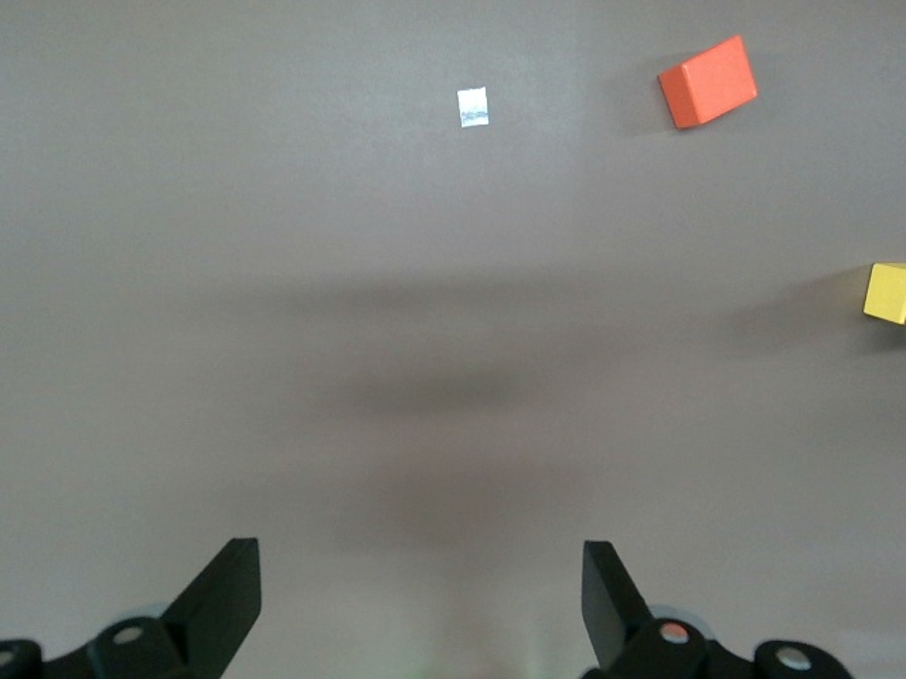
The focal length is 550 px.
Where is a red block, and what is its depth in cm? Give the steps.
Position in the image: (712, 84)
Edges: (695, 55), (724, 112)
Apparent span = √((724 − 695)² + (112 − 55)²) = 64 px
Actual span ≈ 4.9 cm
Depth = focal length × actual span ÷ apparent span = 550 × 4.9 ÷ 64 = 42.1 cm
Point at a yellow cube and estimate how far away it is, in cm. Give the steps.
Position in the image: (885, 300)
Edges: (884, 263), (884, 318)
Apparent span = 318 − 263 = 55 px
Actual span ≈ 5.2 cm
Depth = focal length × actual span ÷ apparent span = 550 × 5.2 ÷ 55 = 52.0 cm
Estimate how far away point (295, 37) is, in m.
0.450
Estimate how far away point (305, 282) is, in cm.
50.9
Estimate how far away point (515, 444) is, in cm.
56.4
